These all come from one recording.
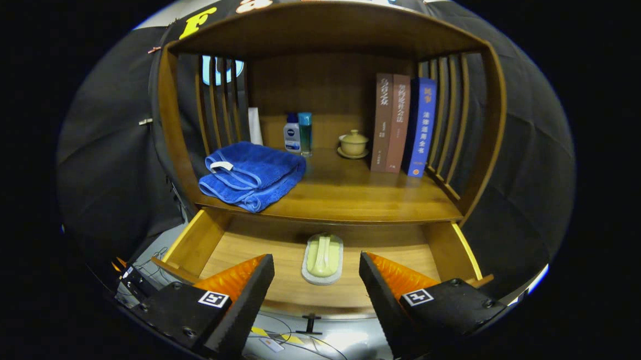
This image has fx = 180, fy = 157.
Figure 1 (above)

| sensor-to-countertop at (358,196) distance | 13 inches |
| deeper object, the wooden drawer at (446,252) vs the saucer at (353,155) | the saucer |
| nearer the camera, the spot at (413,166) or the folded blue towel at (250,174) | the folded blue towel at (250,174) |
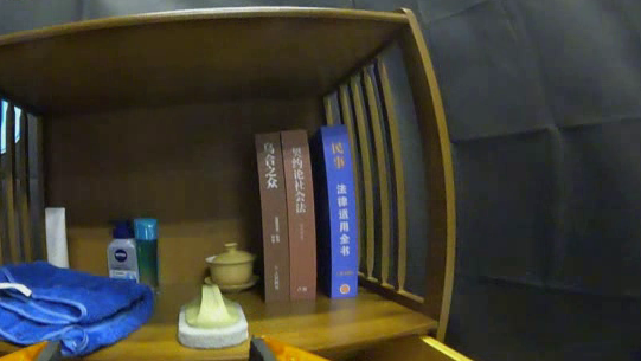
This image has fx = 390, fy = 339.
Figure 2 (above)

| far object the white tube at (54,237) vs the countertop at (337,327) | the white tube |
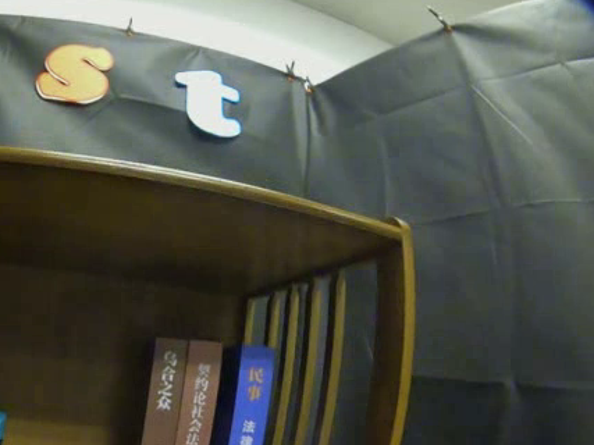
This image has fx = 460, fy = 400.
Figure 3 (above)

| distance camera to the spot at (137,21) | 56 inches |
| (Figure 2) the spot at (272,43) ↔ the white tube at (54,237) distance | 19 inches |
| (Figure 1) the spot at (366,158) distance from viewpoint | 19 inches |
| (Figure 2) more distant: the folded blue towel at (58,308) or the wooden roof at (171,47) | the wooden roof |
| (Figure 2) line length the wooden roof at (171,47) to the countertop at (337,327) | 16 inches |
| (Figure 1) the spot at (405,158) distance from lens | 16 inches |
